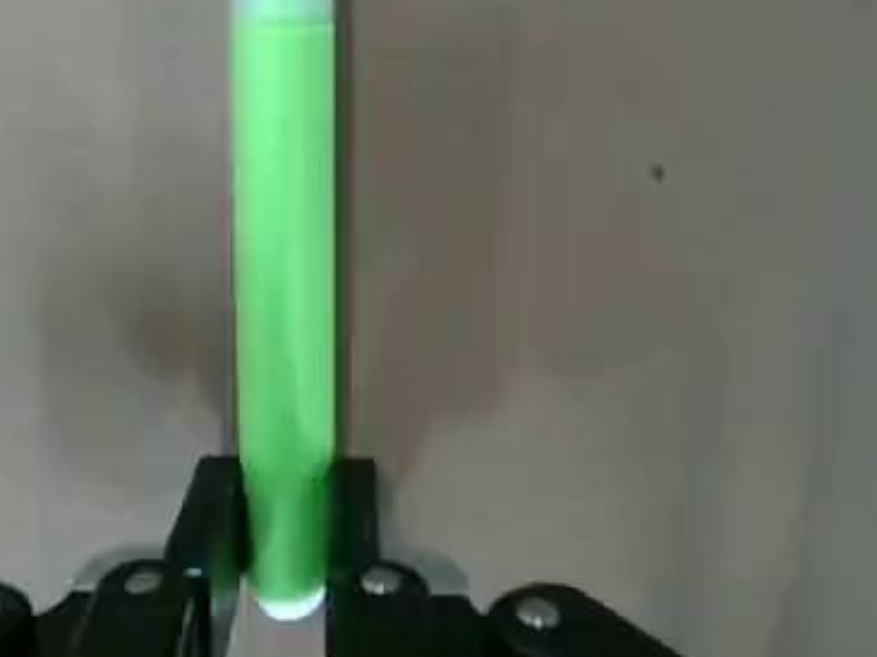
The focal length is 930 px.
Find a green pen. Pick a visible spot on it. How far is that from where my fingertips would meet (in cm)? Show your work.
Where the fingertips would meet: at (290, 509), depth: about 15.6 cm
Green pen: at (286, 243), depth: about 13.1 cm
Ahead = object depth - fingertip depth = 13.1 - 15.6 = -2.5 cm
Right of the fingertips: about 0.1 cm
Down from the fingertips: about -4.6 cm
Straight-line distance = sqrt(ahead^2 + right^2 + down^2) = sqrt((-2.5)^2 + 0.1^2 + (-4.6)^2) = 5.2 cm
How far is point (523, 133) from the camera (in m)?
0.150
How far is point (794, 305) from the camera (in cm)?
15.4
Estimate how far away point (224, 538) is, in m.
0.130
